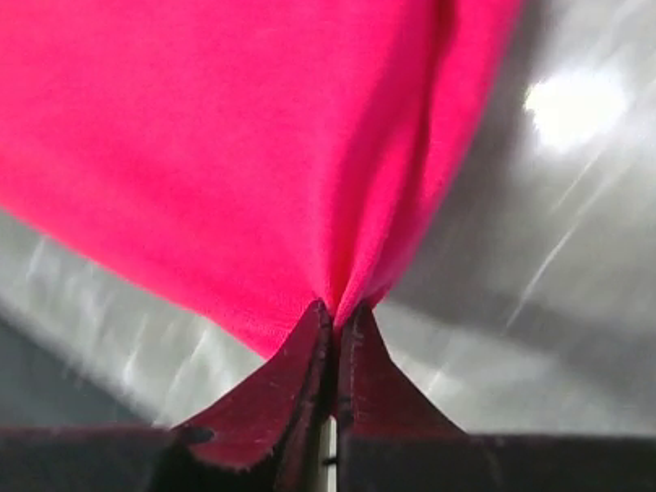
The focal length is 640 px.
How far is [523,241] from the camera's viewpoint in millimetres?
140

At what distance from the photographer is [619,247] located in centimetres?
12.7

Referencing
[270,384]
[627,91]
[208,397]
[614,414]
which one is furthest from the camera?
[208,397]

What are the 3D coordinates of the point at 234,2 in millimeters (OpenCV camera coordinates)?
(-23, -59, 155)

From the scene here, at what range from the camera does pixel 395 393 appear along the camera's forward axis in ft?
0.294

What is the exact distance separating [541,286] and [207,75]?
9.9cm

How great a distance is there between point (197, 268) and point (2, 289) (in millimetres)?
196

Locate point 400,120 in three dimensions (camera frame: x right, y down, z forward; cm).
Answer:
(1.6, -2.7, 13.6)

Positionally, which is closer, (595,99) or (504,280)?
(595,99)

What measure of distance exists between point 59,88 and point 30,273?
135 mm

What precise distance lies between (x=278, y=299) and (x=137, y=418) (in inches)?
6.13

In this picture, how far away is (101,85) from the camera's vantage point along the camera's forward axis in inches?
7.45

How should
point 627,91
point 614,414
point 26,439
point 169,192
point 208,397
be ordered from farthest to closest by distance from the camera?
1. point 208,397
2. point 169,192
3. point 614,414
4. point 627,91
5. point 26,439

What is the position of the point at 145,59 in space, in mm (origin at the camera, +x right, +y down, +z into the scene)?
(-50, -52, 178)

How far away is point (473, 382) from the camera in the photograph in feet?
0.542

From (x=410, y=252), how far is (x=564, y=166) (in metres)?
0.040

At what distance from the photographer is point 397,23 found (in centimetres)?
12.7

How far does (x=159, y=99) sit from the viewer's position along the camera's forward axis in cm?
17.9

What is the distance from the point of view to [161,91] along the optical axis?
178 millimetres

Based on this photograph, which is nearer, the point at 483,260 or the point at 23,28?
the point at 483,260

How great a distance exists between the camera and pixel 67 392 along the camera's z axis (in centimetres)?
32.8

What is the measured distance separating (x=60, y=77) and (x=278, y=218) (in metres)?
0.087

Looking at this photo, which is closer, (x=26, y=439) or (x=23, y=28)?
(x=26, y=439)
